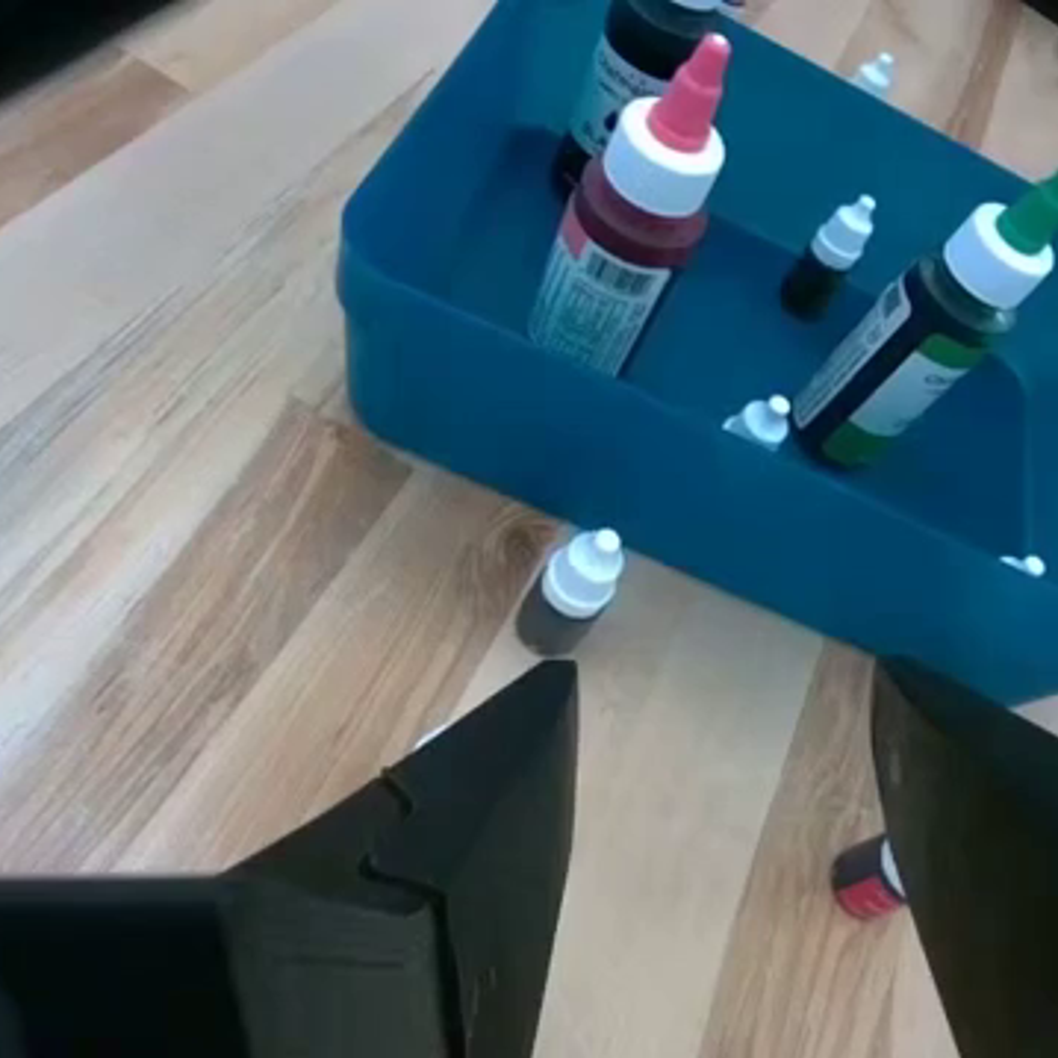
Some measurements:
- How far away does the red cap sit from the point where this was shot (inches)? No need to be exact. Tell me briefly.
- About 9 inches.
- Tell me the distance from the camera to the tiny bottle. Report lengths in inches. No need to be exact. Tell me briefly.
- Around 9 inches.
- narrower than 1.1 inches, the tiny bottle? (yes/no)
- Yes.
